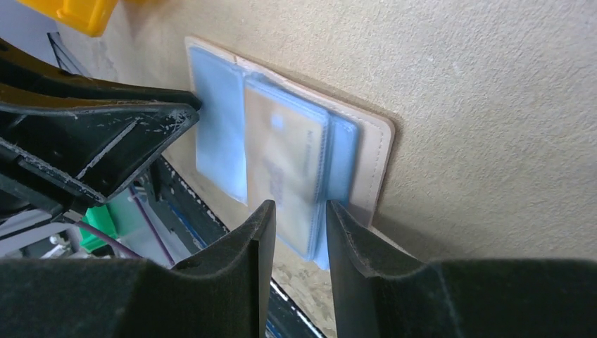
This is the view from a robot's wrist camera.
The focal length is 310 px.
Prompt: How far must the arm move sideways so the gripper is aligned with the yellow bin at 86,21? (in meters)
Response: Close to 0.169 meters to the left.

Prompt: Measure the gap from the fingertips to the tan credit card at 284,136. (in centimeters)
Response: About 3.6 centimeters straight-line.

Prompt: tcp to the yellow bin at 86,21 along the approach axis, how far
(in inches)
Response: About 6.2 inches.

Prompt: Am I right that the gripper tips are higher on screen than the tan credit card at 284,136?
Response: No.

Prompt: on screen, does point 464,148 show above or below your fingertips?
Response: Point 464,148 appears above the fingertips in the frame.

